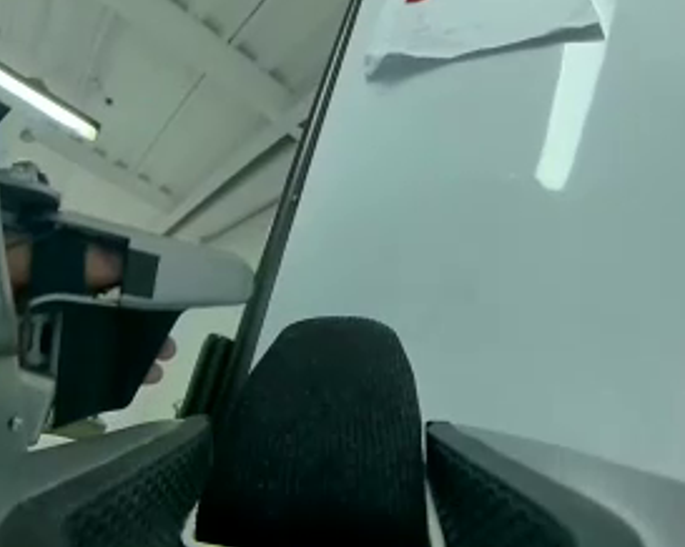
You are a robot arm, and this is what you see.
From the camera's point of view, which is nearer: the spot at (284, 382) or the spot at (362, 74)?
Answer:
spot at (284, 382)
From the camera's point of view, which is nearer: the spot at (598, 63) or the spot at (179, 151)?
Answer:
spot at (598, 63)
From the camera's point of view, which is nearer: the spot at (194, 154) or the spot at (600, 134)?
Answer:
spot at (600, 134)
